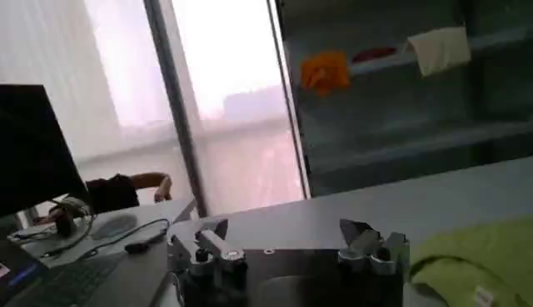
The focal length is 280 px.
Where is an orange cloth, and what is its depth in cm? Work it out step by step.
Pixel: (325, 68)
Opposite edges: (302, 77), (347, 69)
Size in the image = sqrt((347 - 302)^2 + (77 - 69)^2) = 46 px
Physical size ≈ 17.6 cm
Distance = focal length * physical size / size in the image = 280 * 17.6 / 46 = 107.1 cm
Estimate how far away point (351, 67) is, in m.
1.090
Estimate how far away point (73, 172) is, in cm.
83.0
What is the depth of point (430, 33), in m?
1.038
